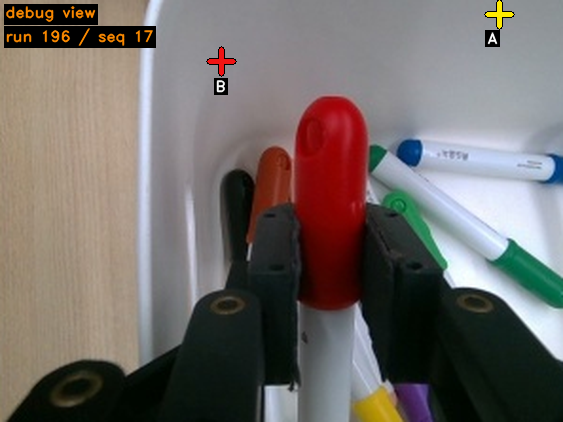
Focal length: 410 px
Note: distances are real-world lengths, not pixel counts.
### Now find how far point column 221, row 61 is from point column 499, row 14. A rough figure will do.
approx. 88 millimeters

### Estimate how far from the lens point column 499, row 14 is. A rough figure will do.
approx. 126 millimeters

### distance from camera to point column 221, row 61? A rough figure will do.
approx. 121 millimeters

